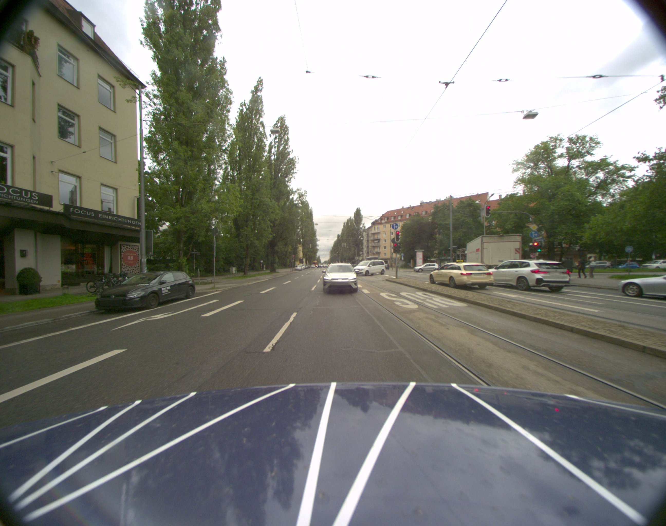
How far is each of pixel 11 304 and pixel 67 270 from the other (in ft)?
24.3

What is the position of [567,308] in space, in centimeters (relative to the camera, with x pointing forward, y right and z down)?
(784, 781, 143)

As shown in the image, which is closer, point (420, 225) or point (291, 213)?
point (291, 213)

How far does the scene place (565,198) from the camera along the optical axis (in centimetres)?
4000

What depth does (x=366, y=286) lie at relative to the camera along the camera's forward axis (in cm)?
1589

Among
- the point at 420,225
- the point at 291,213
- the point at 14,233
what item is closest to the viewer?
the point at 14,233

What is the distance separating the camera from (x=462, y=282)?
483 inches

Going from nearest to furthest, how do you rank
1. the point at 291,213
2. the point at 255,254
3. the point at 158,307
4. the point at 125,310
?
the point at 125,310
the point at 158,307
the point at 291,213
the point at 255,254

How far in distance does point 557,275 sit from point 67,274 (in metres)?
29.6

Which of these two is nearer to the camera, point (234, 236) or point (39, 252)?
point (39, 252)

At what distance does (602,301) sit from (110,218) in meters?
29.1

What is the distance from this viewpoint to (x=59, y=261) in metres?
15.2

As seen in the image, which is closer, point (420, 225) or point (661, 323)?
point (661, 323)

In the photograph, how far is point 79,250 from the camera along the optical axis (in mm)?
20622

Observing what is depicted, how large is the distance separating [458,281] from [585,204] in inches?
1708

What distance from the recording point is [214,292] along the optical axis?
47.6 feet

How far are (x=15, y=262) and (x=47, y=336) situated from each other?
11179 mm

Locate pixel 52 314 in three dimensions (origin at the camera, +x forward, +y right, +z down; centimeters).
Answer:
(854, -1029, 178)

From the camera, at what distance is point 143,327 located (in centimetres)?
679

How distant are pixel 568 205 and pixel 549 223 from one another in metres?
3.95

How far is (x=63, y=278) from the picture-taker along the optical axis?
1559cm

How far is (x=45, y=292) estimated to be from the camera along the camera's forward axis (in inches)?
569

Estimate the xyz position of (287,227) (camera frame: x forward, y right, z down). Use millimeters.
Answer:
(39108, -7887, -6339)
